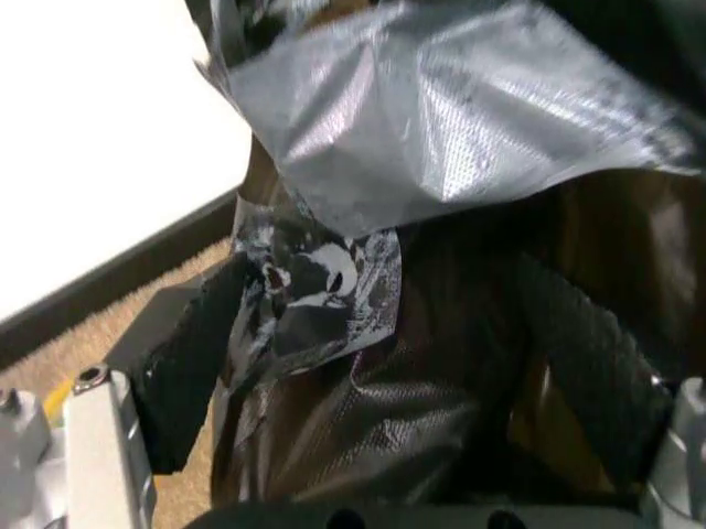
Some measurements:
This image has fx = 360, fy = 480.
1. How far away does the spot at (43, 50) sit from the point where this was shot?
0.269 m
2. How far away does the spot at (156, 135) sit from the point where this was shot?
0.352 m
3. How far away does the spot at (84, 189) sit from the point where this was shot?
0.344 m
